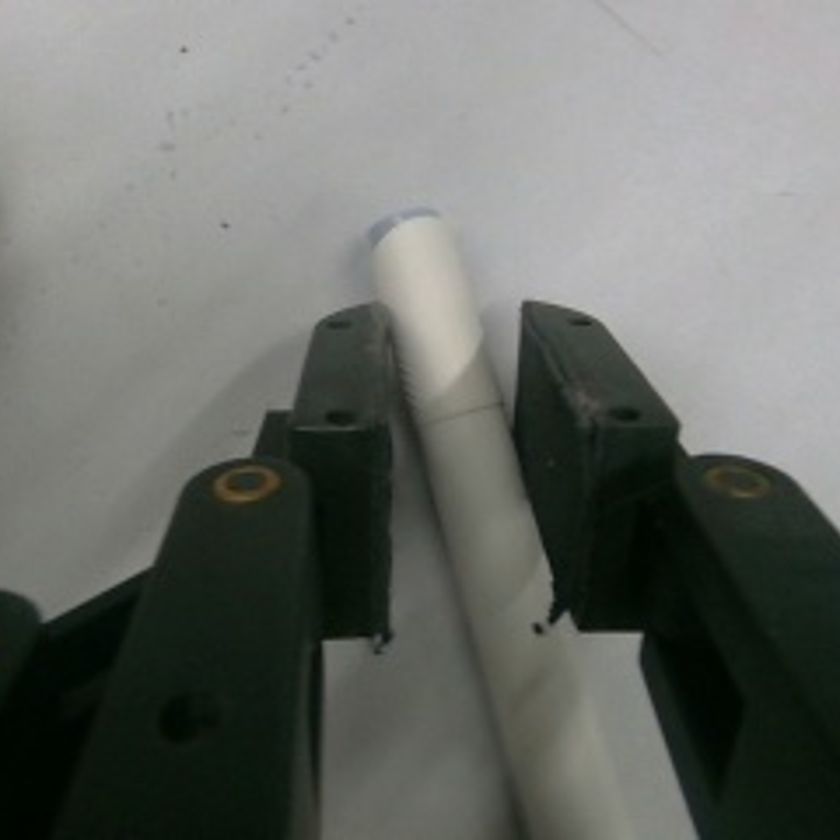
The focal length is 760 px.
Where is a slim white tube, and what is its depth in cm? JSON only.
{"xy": [558, 764], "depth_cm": 9.1}
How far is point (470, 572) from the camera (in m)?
0.093
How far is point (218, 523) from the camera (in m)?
0.067
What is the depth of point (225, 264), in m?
0.110
